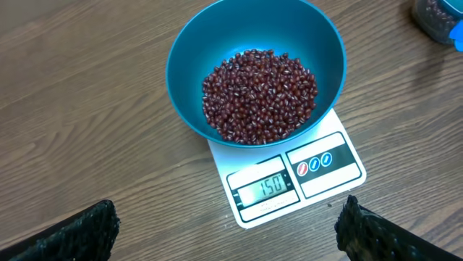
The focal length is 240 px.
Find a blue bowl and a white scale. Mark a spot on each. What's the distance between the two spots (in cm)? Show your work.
Blue bowl: pixel (239, 25), depth ≈ 27.5 cm
White scale: pixel (278, 177), depth ≈ 26.4 cm
Difference across the image ≈ 18.1 cm
Depth difference = 27.5 - 26.4 = 1.1 cm
Distance = √(difference across the image² + depth difference²) = √(18.1² + 1.1²) = 18.1 cm
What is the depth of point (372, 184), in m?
0.27
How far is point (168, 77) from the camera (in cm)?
22.8
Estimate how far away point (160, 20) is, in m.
0.39
